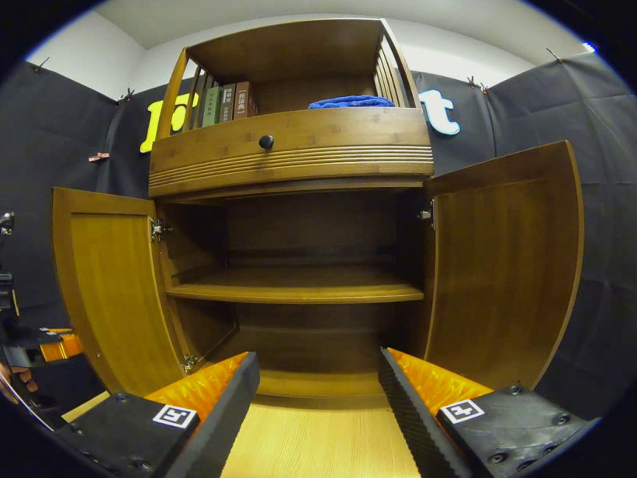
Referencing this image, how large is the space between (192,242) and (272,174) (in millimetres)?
138

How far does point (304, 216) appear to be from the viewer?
313 millimetres

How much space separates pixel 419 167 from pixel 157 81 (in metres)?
0.538

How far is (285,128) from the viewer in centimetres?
14.9

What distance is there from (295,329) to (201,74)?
0.419 meters

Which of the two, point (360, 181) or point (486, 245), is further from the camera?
point (360, 181)

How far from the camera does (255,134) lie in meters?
0.149

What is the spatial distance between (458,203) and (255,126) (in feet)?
0.454

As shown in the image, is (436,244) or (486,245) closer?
(486,245)

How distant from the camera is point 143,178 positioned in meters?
0.306

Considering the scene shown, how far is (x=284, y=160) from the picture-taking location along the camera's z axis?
0.489ft

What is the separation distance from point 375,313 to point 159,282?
0.275 meters

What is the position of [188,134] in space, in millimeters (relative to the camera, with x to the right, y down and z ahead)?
(-96, -89, 152)

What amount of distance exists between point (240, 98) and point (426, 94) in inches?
13.49

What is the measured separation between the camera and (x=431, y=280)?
0.500 ft

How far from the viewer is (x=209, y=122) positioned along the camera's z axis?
22.7 centimetres

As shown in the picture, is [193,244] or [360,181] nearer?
[360,181]

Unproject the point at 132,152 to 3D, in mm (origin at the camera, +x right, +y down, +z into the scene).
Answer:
(-304, -164, 299)

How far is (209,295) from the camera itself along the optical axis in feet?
0.572

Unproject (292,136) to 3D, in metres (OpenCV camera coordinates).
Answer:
(-0.017, -0.076, 0.149)

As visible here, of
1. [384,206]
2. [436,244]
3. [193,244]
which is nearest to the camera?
[436,244]

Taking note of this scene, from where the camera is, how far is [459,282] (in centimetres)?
11.9

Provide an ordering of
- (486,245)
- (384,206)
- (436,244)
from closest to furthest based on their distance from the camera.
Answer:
(486,245) → (436,244) → (384,206)
